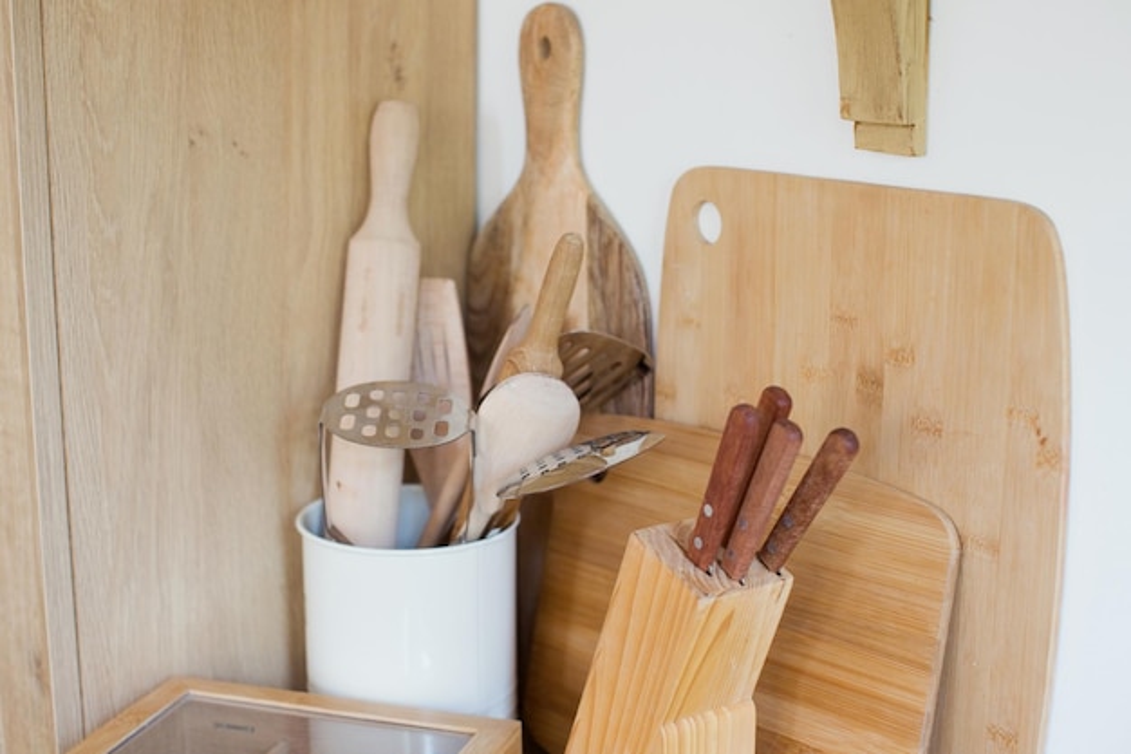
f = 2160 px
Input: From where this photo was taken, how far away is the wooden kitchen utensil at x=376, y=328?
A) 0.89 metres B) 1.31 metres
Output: B) 1.31 metres
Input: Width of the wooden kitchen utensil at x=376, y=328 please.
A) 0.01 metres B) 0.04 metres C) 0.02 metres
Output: B) 0.04 metres
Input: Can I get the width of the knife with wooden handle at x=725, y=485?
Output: 0.02 metres
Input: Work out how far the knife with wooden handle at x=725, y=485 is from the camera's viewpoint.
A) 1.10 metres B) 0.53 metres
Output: A) 1.10 metres
